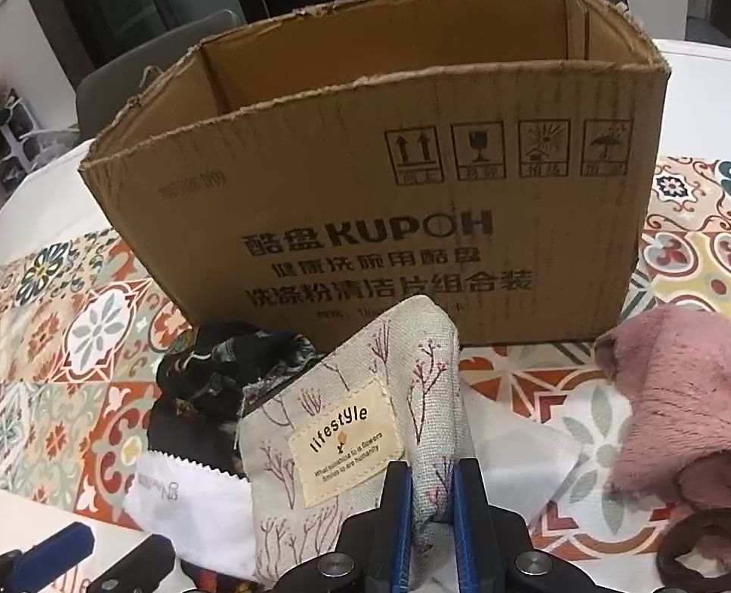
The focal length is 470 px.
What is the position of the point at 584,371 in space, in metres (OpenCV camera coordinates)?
(0.112, 0.037, 0.217)

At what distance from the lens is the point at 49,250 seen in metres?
0.493

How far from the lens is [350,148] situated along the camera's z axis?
153 mm

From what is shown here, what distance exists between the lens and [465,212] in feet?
0.553

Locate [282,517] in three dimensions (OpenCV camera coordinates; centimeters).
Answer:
(-3.1, 7.7, 15.1)

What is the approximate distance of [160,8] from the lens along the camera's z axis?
133.8 centimetres

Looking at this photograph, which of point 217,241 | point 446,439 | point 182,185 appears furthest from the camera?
point 217,241

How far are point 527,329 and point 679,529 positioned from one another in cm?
12.2

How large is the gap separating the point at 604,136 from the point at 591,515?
0.157 m

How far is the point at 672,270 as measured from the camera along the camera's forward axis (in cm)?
23.9

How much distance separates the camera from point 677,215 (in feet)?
0.882

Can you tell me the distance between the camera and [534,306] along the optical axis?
0.680 ft

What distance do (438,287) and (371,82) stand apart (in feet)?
0.331

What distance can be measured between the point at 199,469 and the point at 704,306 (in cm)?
28.7

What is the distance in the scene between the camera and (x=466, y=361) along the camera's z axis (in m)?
0.240

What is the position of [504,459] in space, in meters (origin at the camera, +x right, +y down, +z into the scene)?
(0.056, 0.066, 0.177)

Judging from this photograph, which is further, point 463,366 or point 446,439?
point 463,366

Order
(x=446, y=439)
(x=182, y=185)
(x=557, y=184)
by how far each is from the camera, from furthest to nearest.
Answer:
(x=182, y=185) > (x=557, y=184) > (x=446, y=439)

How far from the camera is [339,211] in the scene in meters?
0.177

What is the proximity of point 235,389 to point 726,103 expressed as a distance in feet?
1.713

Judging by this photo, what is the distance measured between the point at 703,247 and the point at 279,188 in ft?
0.856

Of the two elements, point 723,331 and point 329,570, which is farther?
point 723,331

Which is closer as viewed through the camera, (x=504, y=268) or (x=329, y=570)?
(x=329, y=570)
